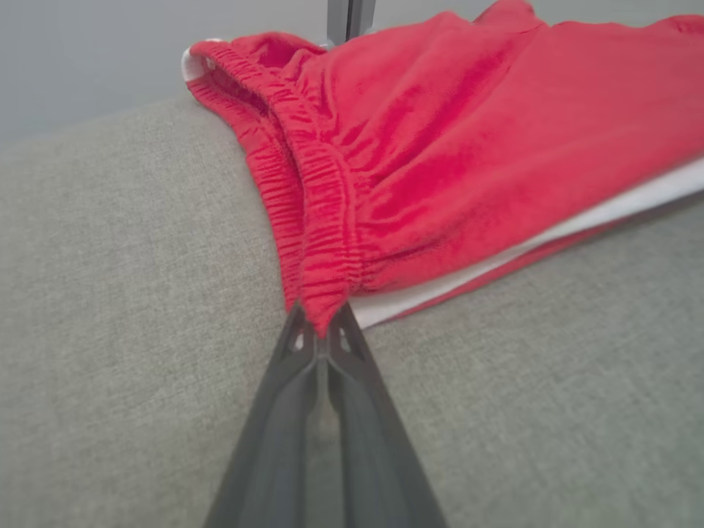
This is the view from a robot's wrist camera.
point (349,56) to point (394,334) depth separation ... 6.4 centimeters.
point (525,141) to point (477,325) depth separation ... 2.6 centimeters.
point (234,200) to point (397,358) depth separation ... 3.6 centimeters.
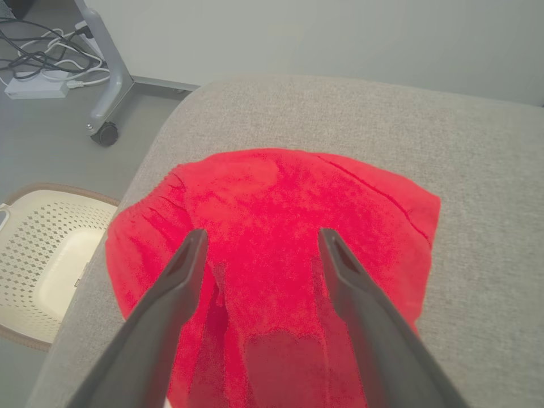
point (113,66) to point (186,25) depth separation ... 12.9 centimeters.
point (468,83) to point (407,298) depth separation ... 38.2 centimeters.
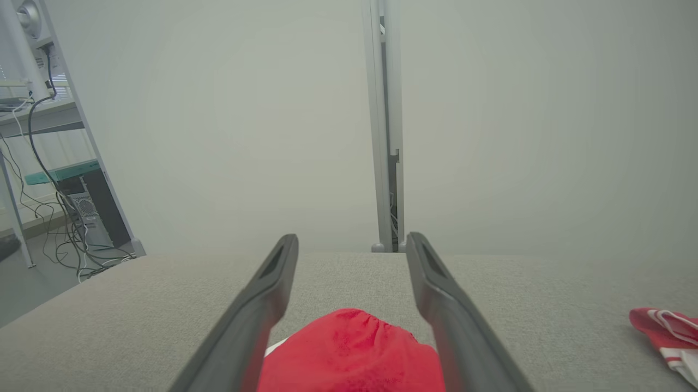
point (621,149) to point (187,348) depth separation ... 26.4 centimeters.
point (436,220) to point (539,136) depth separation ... 12.6 centimeters.
